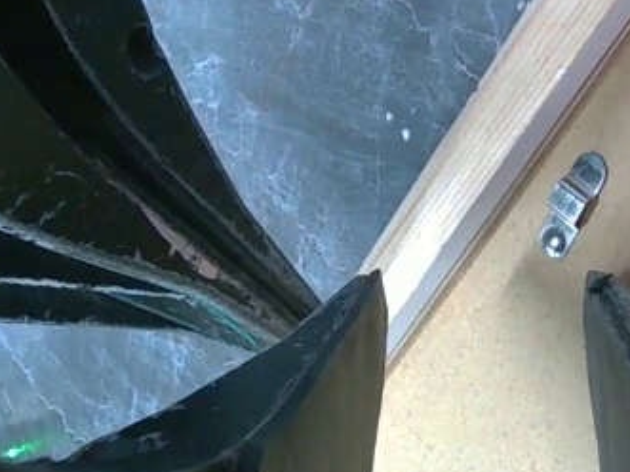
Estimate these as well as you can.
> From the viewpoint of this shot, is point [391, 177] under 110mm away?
no
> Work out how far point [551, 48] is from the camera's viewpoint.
about 142mm
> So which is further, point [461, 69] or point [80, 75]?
point [461, 69]
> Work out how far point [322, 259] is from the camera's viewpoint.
about 229mm
